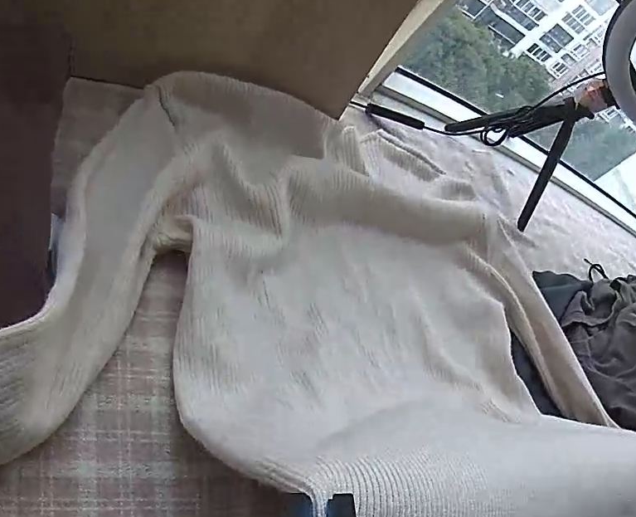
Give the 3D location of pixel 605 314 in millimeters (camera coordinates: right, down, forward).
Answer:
(357, 53, 562)

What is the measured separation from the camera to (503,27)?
2.049ft

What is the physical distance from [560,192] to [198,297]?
0.73 m

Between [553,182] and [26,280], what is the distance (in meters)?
0.83

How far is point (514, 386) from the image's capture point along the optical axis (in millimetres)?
408

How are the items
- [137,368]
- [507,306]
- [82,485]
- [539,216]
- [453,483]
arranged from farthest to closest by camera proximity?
1. [539,216]
2. [507,306]
3. [137,368]
4. [82,485]
5. [453,483]

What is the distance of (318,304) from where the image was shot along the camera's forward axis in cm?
35.0

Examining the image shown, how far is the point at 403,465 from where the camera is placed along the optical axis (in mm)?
147

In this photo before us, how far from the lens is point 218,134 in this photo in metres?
0.39

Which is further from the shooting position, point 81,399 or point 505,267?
point 505,267

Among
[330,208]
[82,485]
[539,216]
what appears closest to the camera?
[82,485]

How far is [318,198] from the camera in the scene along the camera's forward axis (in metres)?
0.39

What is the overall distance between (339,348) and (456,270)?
6.81 inches

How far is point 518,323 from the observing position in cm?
48.0

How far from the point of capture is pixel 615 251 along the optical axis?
85.6cm

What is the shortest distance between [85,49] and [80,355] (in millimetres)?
296

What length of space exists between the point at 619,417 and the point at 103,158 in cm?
52.4

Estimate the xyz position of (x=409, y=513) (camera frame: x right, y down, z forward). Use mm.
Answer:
(28, 75, 137)

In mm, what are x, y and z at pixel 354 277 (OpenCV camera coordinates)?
(27, 14, 384)

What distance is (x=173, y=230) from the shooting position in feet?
1.05

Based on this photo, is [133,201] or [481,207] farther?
[481,207]

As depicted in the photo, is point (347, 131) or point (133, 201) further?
point (347, 131)

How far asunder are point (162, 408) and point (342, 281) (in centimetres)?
16.4
